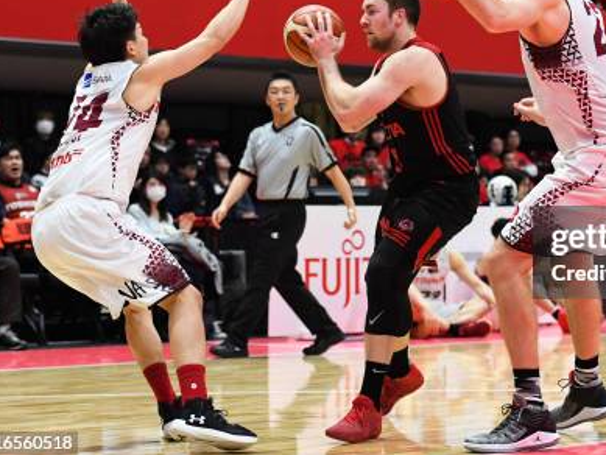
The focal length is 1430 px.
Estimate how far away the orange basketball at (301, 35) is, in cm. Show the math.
Endpoints: (330, 8), (289, 56)
Actual span ≈ 28.3 cm
Span in the image = √((330 − 289)² + (56 − 8)²) = 63 px
Distance from the camera = focal length × actual span / span in the image = 1430 × 28.3 / 63 = 642.4 cm
